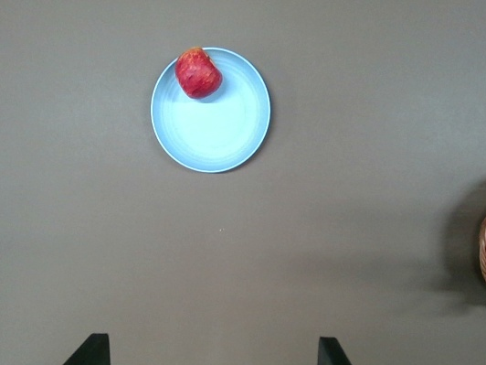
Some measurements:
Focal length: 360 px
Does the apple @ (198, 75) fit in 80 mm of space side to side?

yep

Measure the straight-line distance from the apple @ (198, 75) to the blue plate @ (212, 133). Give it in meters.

about 0.102 m

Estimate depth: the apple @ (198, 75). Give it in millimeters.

about 528 mm

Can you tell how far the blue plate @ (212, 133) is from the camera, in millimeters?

about 604 mm

